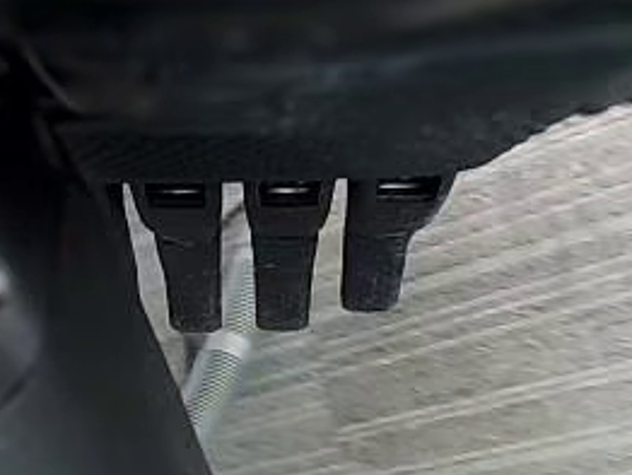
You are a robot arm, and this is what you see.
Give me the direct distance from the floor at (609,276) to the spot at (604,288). Somewhere around 1 cm.
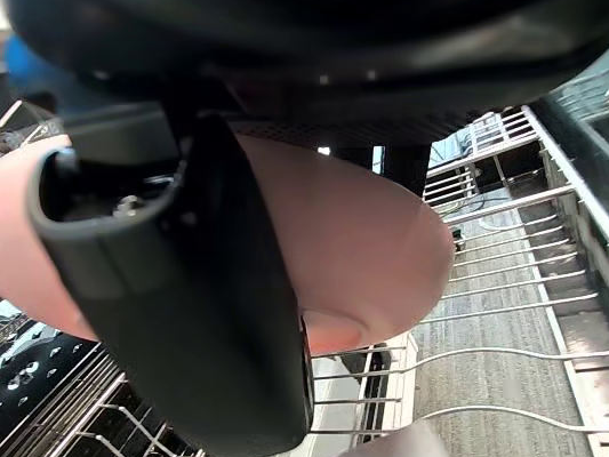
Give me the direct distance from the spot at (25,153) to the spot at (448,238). Somewhere around 10 cm.
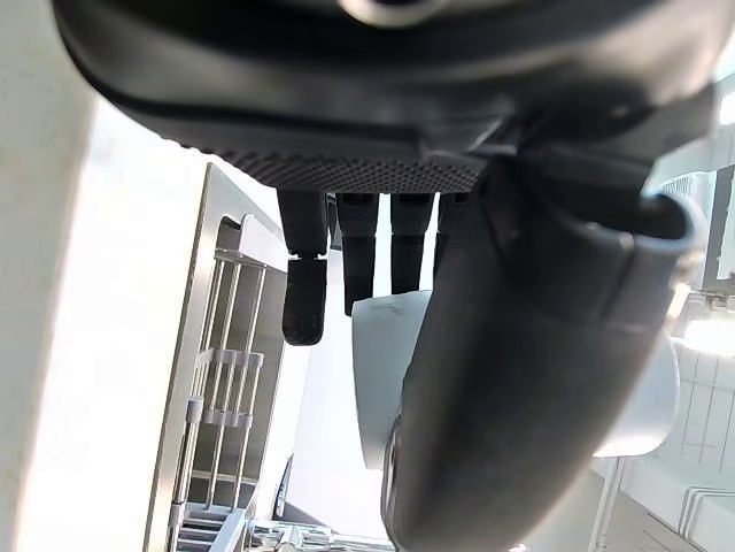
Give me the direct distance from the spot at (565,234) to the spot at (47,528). Somewhere around 17 cm.
